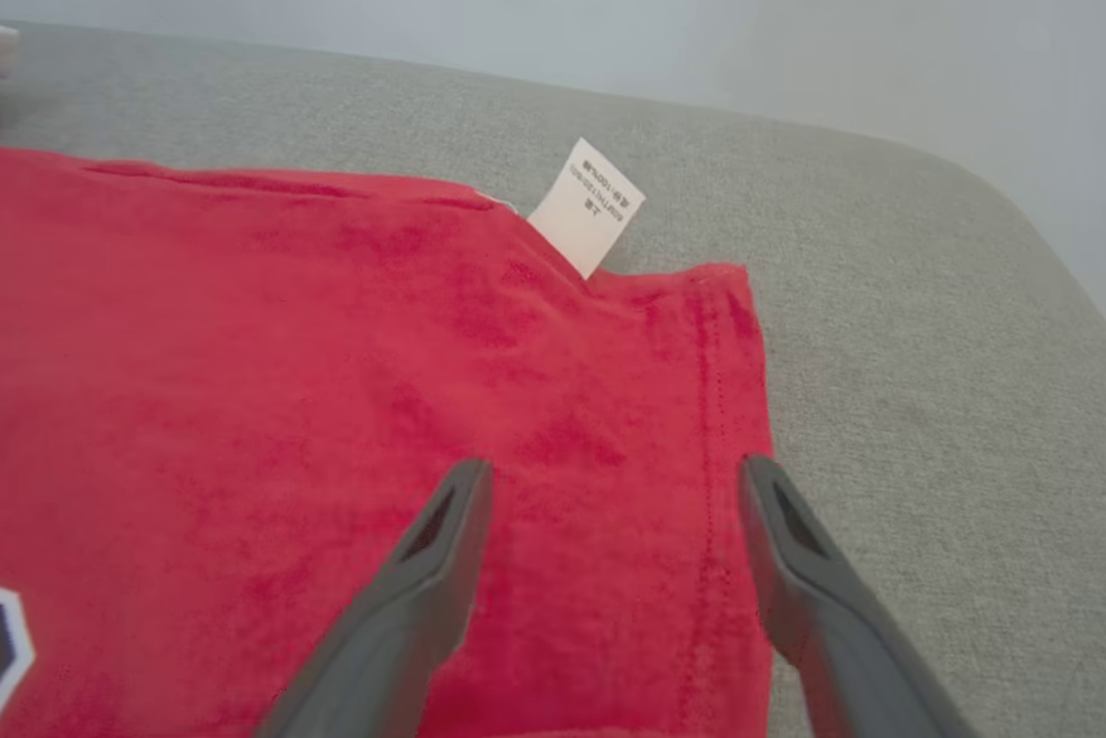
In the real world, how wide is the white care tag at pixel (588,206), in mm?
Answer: Approx. 23 mm.
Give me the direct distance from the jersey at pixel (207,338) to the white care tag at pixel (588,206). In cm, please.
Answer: Approx. 10.4 cm.
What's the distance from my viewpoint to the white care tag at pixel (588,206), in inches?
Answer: Approx. 6.9 in.
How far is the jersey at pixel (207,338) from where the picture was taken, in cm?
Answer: Approx. 15.3 cm.
